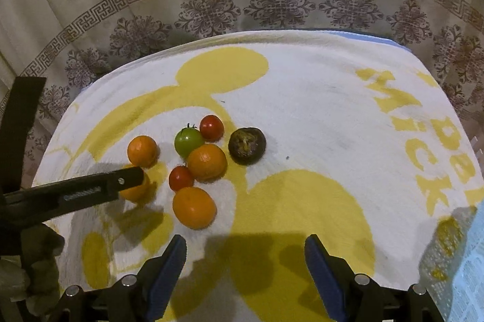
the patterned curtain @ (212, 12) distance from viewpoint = 33.3 cm
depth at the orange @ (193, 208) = 18.1 cm
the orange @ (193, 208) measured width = 4.3 cm
